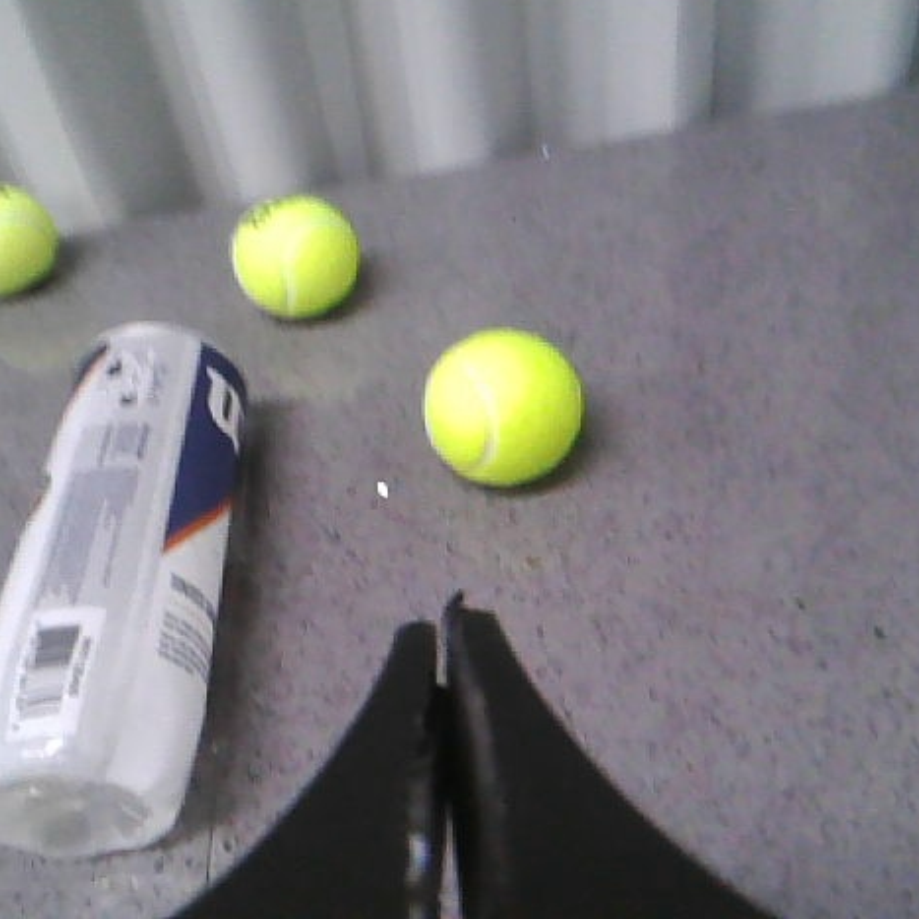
In the left-right direction, the tennis ball located at <504, 388> is displaced from the claw by 25 millimetres to the right.
In camera coordinates, the tennis ball located at <504, 388> has a depth of 388 millimetres.
